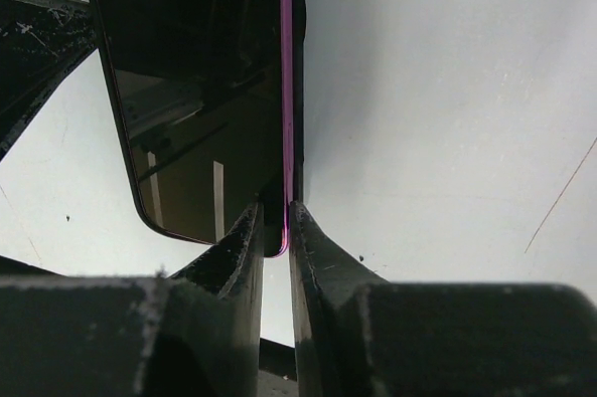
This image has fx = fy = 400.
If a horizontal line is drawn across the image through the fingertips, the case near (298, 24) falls above it.
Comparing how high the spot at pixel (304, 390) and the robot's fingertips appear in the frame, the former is lower.
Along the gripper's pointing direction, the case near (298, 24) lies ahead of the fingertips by 3.6 centimeters.
